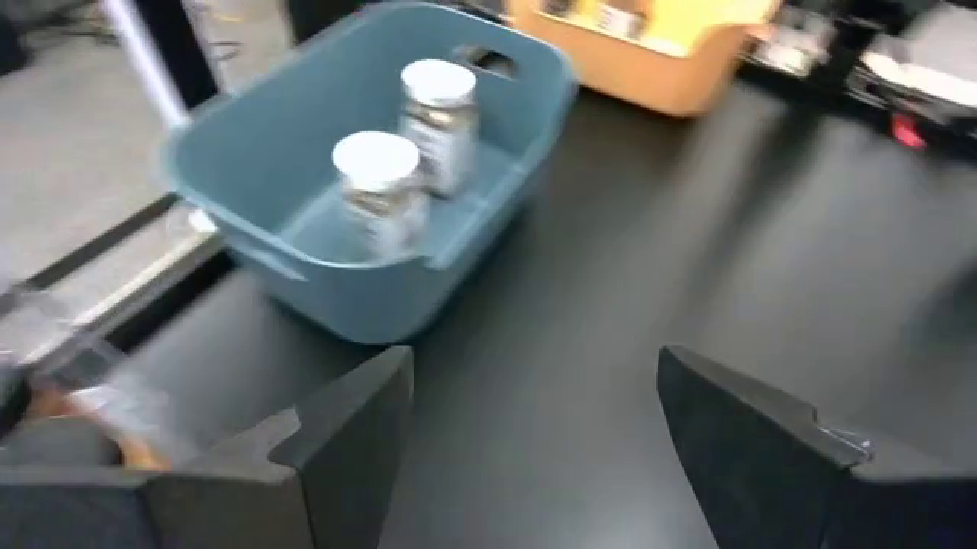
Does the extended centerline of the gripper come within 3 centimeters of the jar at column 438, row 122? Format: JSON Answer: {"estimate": false}
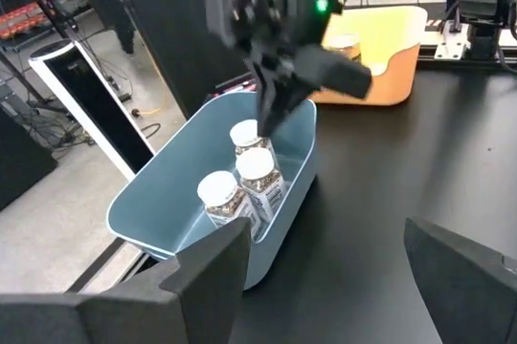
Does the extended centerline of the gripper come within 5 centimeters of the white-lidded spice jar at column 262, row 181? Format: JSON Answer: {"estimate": false}
